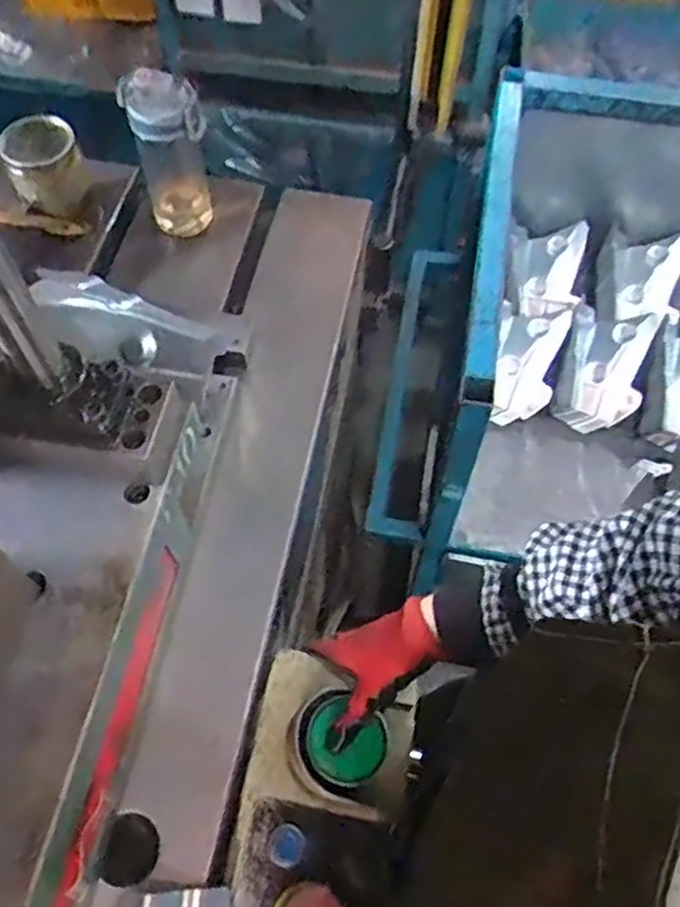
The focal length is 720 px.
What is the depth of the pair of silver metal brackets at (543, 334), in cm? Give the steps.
Edges: (549, 234), (525, 420)
Real size ≈ 34.9 cm
Size in the image = √((549 − 525)² + (420 − 234)²) = 188 px
Distance from the camera = focal length × real size ÷ size in the image = 720 × 34.9 ÷ 188 = 133.7 cm
